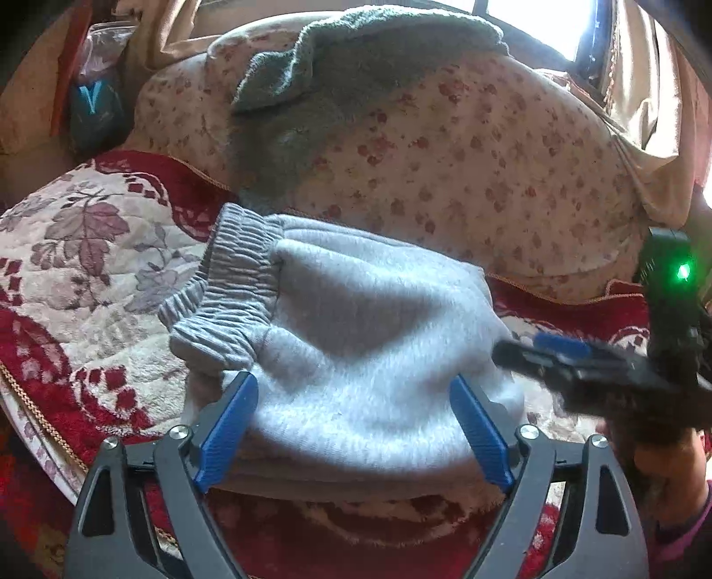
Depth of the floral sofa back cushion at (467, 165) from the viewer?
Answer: Approx. 45.3 centimetres
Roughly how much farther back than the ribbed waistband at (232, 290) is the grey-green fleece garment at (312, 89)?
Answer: Approx. 23.9 centimetres
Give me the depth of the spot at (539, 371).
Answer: Approx. 12.2 centimetres
